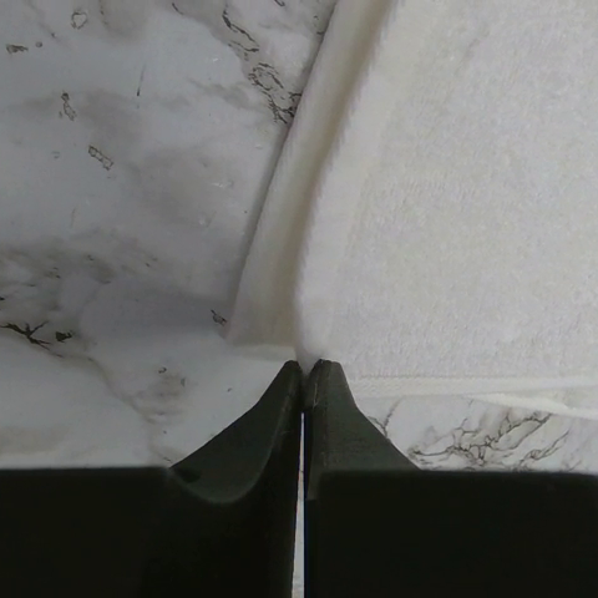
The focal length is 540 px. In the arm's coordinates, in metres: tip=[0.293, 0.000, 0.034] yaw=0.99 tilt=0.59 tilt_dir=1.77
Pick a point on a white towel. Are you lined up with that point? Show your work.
White towel: at (556, 242)
Spot straight below the gripper: (278, 333)
Gap right in the image ≈ 0.108 m
Gap up in the image ≈ 0.014 m
Image right, in the arm's axes = (cos(yaw), sin(yaw)) = (cos(0.99), sin(0.99)) = (0.549, 0.836)
Image up, in the arm's axes = (-sin(yaw), cos(yaw)) = (-0.836, 0.549)
Move = gap right · image right + gap up · image up = 0.108 · (0.549, 0.836) + 0.014 · (-0.836, 0.549) = (0.048, 0.098) m
Target = tip + move = (0.293, 0.000) + (0.048, 0.098) = (0.341, 0.098) m
Distance to move = √(0.048² + 0.098²) = 0.109 m
Lined up (within 0.02 m)? 0.109 ≥ 0.02, so no
